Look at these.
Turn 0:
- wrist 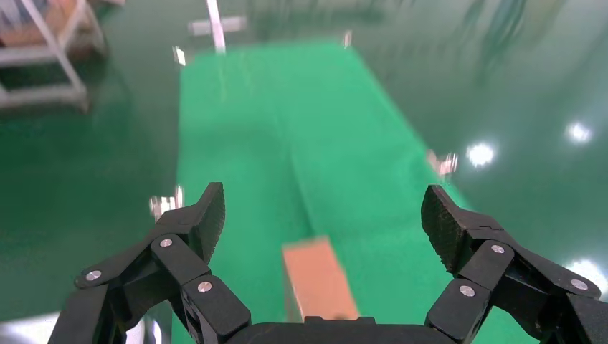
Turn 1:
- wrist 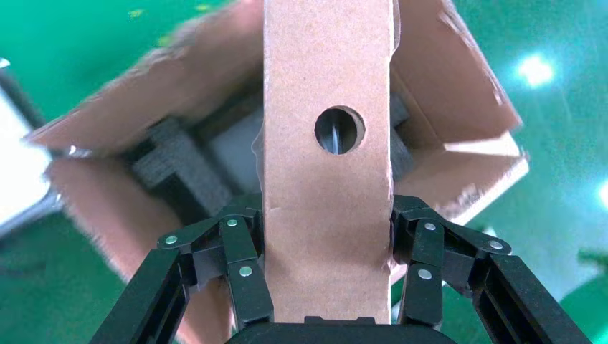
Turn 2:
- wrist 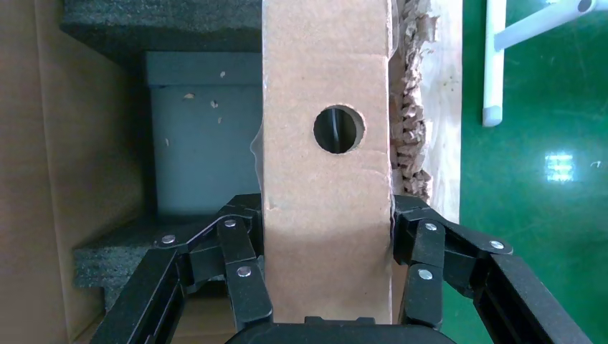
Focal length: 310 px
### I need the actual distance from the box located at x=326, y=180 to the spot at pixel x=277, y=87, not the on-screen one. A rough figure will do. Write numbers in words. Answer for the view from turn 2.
Forty-one millimetres.

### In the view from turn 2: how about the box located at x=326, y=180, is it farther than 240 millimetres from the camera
No.

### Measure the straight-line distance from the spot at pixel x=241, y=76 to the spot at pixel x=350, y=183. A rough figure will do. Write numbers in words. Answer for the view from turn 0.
Five hundred seventy-six millimetres.

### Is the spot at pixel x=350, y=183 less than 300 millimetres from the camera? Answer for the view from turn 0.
No.

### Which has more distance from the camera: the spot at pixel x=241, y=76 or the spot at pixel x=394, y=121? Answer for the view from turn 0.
The spot at pixel x=241, y=76.

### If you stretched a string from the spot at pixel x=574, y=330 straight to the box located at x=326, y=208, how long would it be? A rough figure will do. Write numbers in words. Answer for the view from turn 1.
Seventy-nine millimetres.

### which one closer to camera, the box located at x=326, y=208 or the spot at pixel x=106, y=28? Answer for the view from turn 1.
The box located at x=326, y=208.

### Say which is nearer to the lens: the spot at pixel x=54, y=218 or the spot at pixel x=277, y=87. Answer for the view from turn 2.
The spot at pixel x=277, y=87.

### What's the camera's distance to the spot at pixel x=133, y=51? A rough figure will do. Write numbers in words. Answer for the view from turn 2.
Three hundred sixty-two millimetres.

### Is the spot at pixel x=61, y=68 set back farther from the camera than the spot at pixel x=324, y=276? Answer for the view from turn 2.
Yes.

